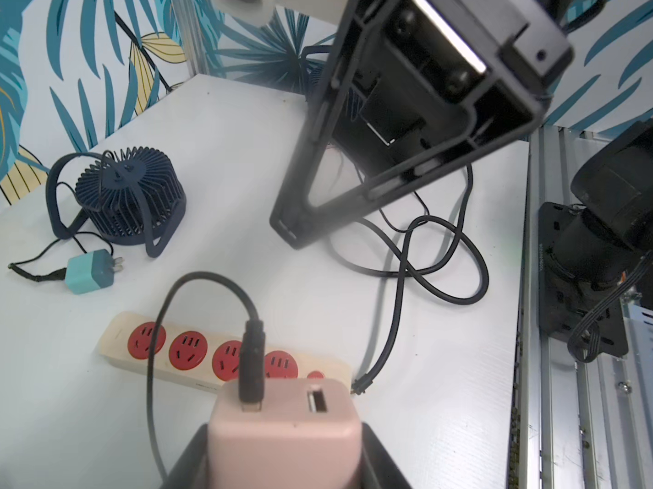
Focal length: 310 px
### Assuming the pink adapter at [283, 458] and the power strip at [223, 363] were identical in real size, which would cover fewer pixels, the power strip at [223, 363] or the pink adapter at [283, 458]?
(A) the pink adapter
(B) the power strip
B

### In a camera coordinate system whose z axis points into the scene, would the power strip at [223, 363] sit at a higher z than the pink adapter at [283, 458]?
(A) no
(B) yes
B

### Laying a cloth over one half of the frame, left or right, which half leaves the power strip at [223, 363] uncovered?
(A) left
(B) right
B

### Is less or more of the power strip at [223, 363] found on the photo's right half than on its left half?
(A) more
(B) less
B

